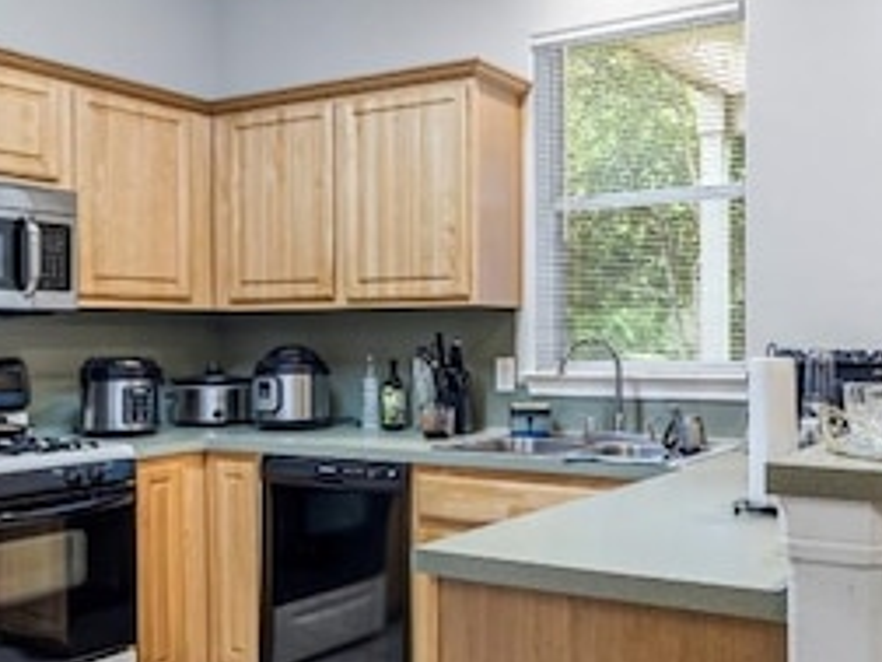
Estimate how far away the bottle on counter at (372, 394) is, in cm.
398.2
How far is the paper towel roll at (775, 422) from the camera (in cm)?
168.9
